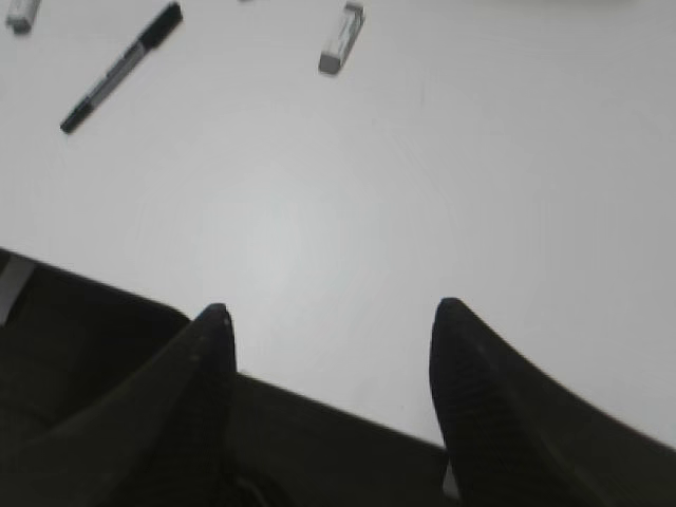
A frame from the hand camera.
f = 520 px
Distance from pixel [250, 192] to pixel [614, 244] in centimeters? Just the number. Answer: 25.2
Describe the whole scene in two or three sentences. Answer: The camera looks down at a plain white surface with a dark area below its near edge. A dark marker or pen lies toward the upper left, and a small silvery-grey block-like object lies near the top, with other objects partly cut off at the top edge. Two dark gripper fingers reach in from the bottom.
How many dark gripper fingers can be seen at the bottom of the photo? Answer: Two fingers
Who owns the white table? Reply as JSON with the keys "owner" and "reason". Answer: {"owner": null, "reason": "The photo can't show who owns the table."}
